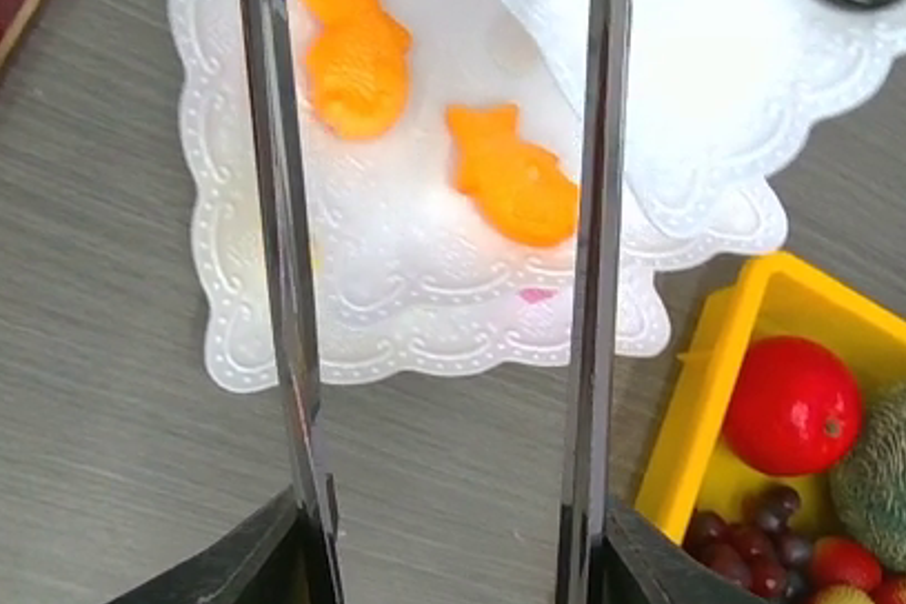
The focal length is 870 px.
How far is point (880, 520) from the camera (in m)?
0.465
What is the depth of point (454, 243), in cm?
31.7
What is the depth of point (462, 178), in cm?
31.9
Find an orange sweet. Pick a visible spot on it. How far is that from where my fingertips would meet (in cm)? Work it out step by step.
Where the fingertips would meet: at (453, 506), depth ~ 14.9 cm
Orange sweet: at (356, 63), depth ~ 30.1 cm
Forward = object depth - fingertip depth = 30.1 - 14.9 = 15.2 cm
Right of the fingertips ~ -3.7 cm
Down from the fingertips ~ -13.5 cm
Distance = sqrt(forward**2 + right**2 + down**2) = sqrt(15.2**2 + (-3.7)**2 + (-13.5)**2) = 20.7 cm
